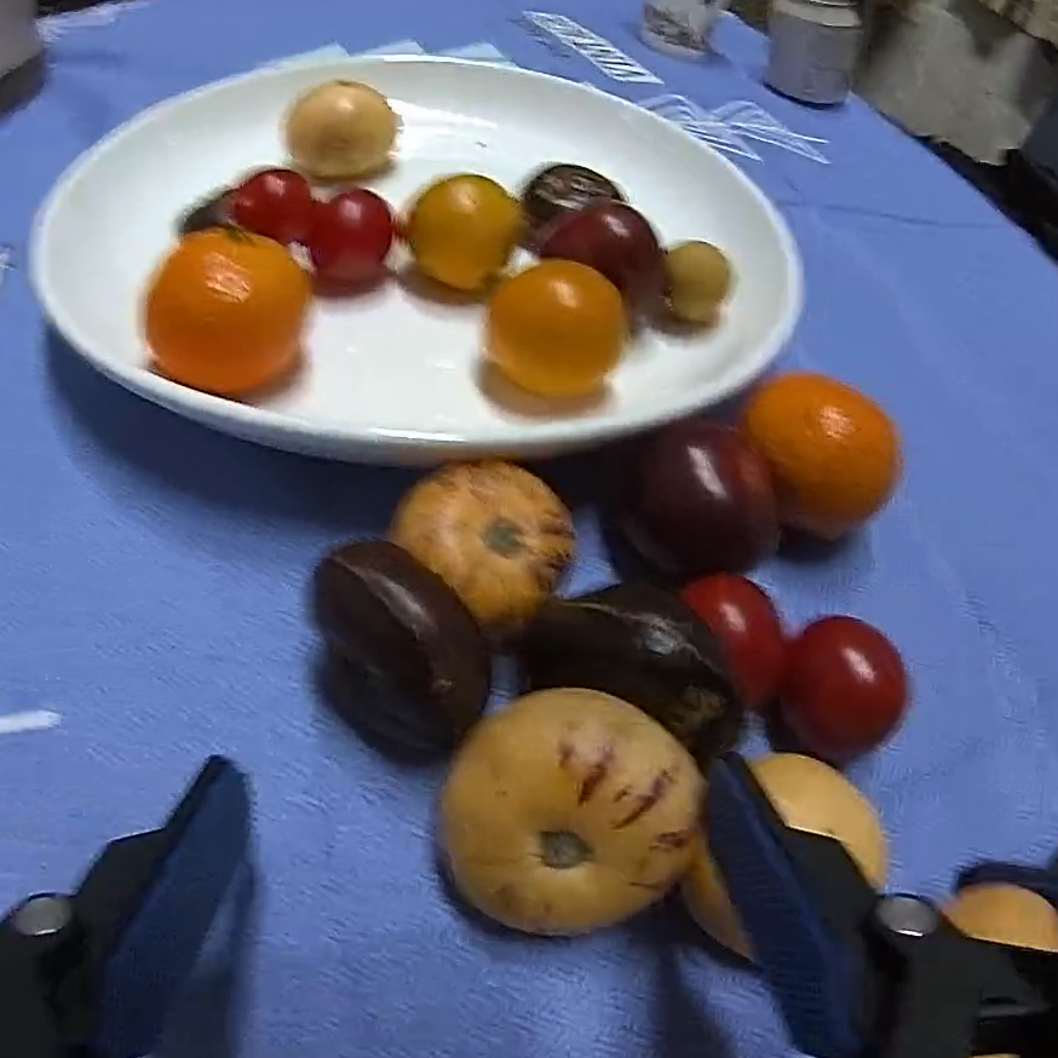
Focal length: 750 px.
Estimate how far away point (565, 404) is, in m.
0.203
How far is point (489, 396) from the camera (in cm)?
20.3
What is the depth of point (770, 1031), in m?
0.123
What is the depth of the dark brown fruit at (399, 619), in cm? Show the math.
Real size ≈ 3.9 cm
Edges: (386, 541), (421, 749)
Size in pixels = √((421 − 386)² + (749 − 541)²) = 211 px
Depth = focal length × real size ÷ size in pixels = 750 × 3.9 ÷ 211 = 13.9 cm
